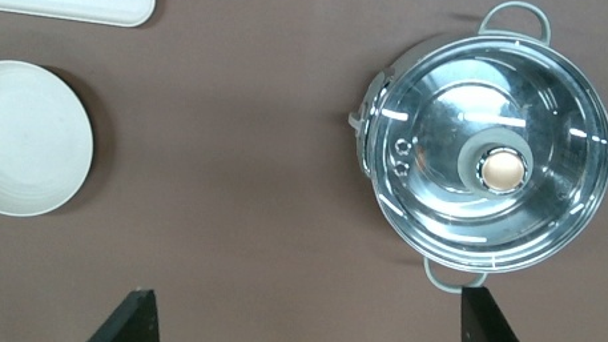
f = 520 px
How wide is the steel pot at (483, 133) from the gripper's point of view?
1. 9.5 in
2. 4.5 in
1. 9.5 in
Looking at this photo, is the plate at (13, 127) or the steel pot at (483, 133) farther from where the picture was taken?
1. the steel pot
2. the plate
2. the plate
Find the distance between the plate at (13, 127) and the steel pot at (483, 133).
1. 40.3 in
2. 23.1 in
2. 23.1 in
